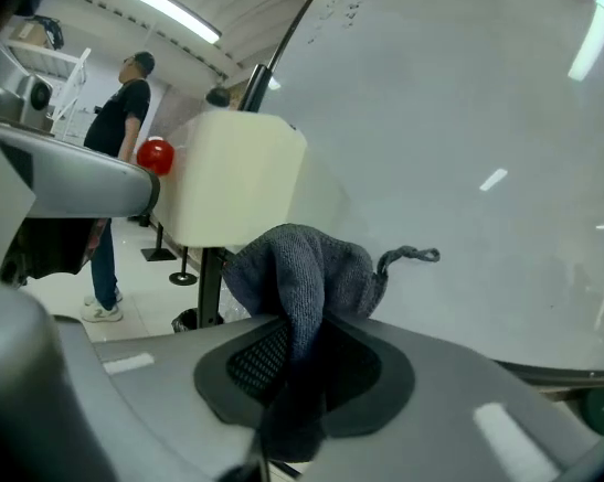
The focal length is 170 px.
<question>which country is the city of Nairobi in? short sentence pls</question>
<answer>Nairobi is in Kenya.</answer>
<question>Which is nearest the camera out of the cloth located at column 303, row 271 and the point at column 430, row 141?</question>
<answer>The cloth located at column 303, row 271</answer>
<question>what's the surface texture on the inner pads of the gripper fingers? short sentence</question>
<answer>The visible inner pad has a grid-like, dimpled texture.</answer>
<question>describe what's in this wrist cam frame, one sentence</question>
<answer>A gripper holds a dark grey cloth in front of a large glossy white board, with a person in a dark t-shirt standing in the background on the left.</answer>
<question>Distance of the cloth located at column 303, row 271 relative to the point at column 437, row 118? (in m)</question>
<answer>0.193 meters</answer>
